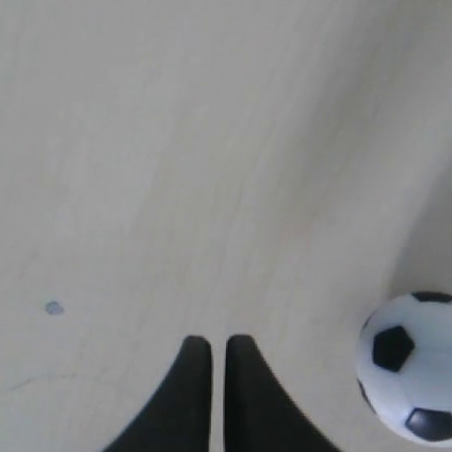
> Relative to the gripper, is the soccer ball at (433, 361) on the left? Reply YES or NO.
NO.
